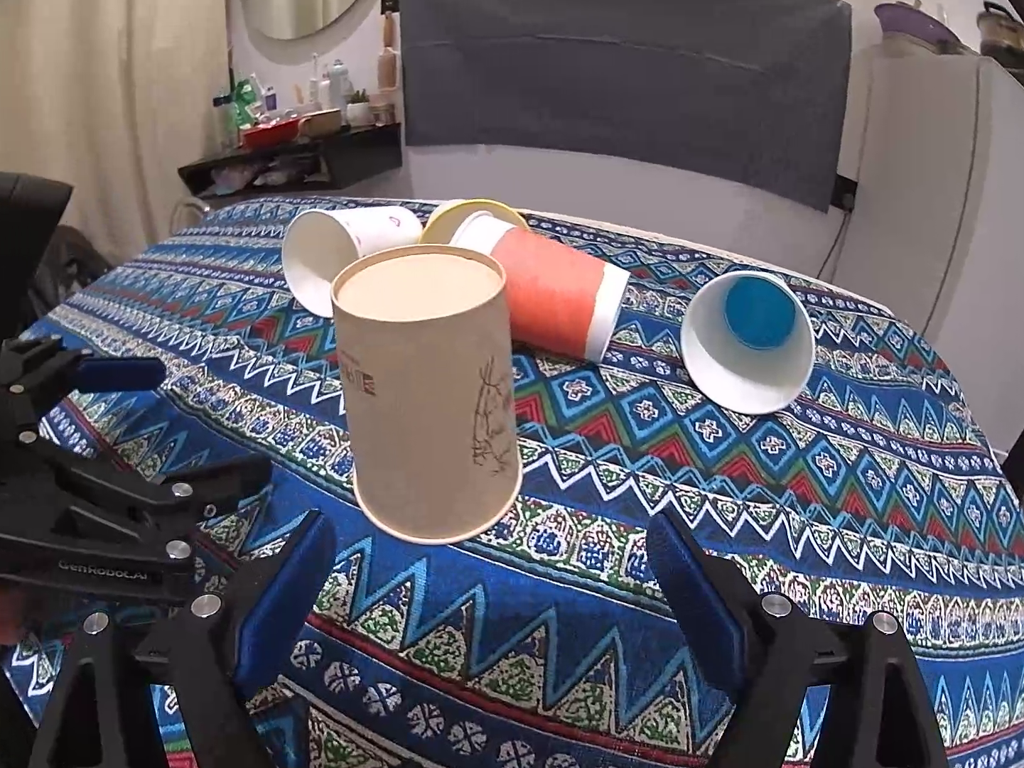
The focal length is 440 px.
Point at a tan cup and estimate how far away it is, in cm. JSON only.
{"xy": [421, 321], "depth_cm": 10.6}
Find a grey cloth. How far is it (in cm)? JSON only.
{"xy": [670, 58], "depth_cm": 71.5}
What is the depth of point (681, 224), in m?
0.97
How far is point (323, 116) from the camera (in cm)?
83.4
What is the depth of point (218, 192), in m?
1.04
